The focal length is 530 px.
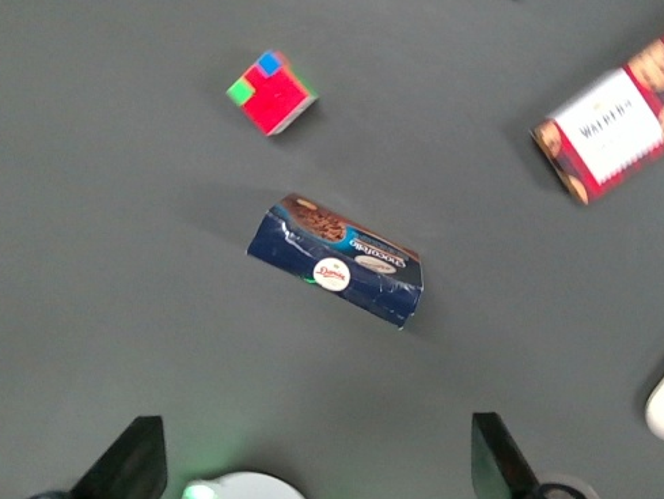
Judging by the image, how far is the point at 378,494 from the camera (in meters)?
0.588

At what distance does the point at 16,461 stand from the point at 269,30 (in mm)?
565

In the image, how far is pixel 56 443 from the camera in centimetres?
61.8

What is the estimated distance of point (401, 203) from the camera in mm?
493

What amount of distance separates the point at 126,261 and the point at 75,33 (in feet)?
0.720

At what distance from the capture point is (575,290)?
495 millimetres

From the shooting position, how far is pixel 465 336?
0.525m

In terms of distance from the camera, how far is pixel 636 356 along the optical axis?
504 mm

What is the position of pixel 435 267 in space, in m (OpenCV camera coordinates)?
(0.100, 0.017, 0.508)

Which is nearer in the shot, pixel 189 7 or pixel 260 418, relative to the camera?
pixel 189 7

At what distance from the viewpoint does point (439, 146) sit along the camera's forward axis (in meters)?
0.473

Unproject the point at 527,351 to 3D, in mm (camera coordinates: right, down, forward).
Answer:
(196, 102, 519)

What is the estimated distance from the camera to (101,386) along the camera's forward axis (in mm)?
591

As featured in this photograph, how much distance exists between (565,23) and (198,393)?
50.7cm

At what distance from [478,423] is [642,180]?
407 millimetres

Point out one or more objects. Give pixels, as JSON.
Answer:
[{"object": "cookie box", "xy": [337, 261]}]

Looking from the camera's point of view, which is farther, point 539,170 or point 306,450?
point 306,450
